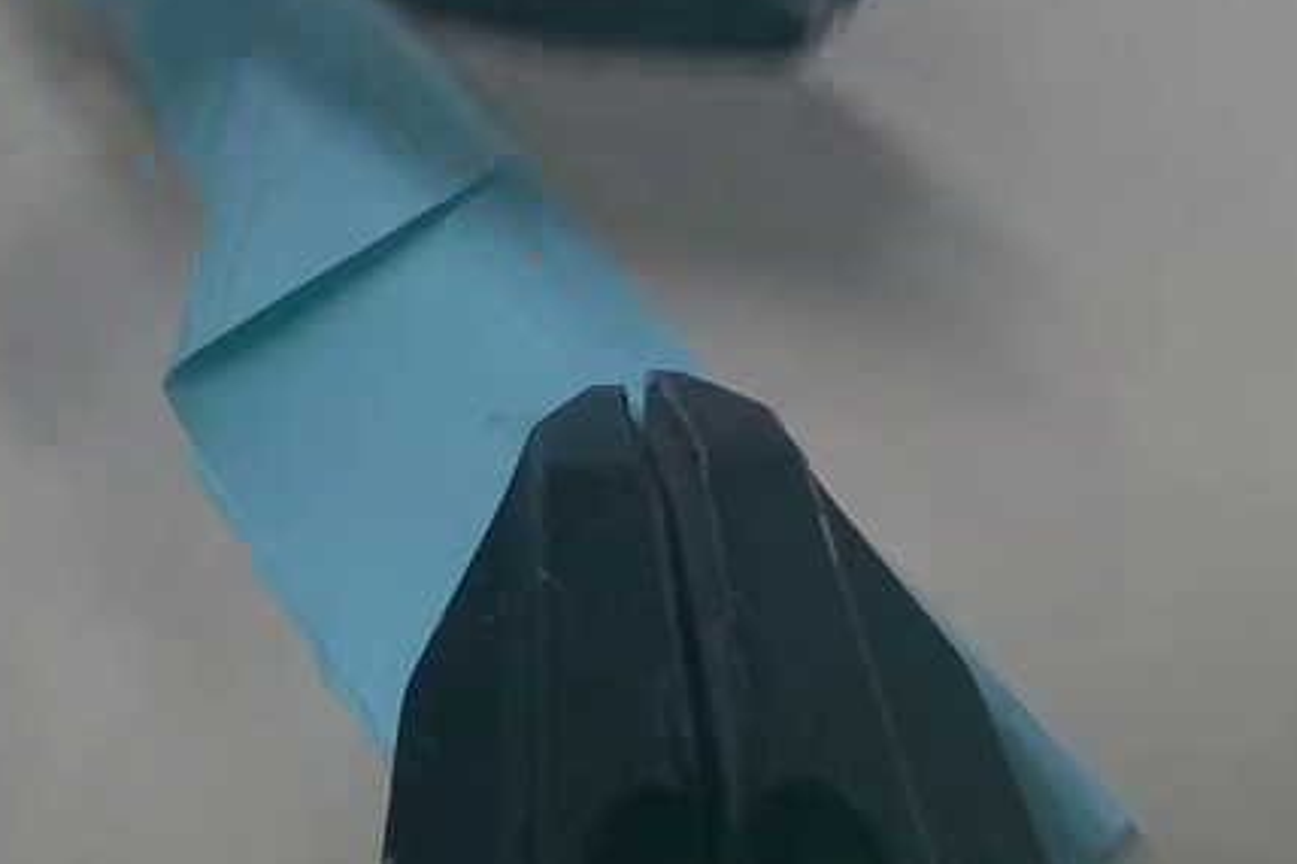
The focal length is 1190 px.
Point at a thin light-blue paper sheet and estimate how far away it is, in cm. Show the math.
Location: (398, 307)
Edge pixels: (179, 415), (501, 139)
Apparent size = √((501 − 179)² + (415 − 139)²) = 424 px
Physical size ≈ 4.2 cm
Distance from the camera = focal length × physical size ÷ apparent size = 1190 × 4.2 ÷ 424 = 11.8 cm
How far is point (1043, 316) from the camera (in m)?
0.11
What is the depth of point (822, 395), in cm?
10.7
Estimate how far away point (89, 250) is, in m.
0.13
